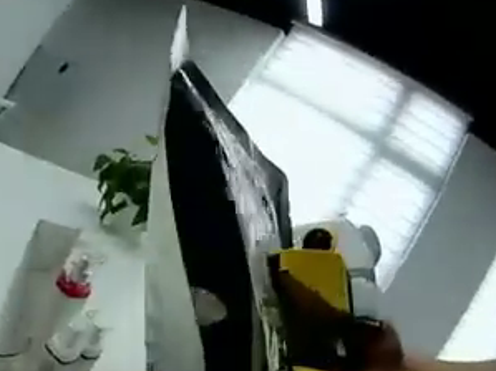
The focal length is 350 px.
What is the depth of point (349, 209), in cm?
245.3
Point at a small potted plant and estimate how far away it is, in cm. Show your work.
Location: (121, 173)
Edges: (117, 230), (123, 149)
Size in pixels = √((123 - 117)² + (230 - 149)²) = 81 px
Real size ≈ 26.4 cm
Depth = focal length × real size / size in pixels = 350 × 26.4 / 81 = 114.1 cm
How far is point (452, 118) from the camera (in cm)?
233.8
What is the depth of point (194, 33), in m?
2.935
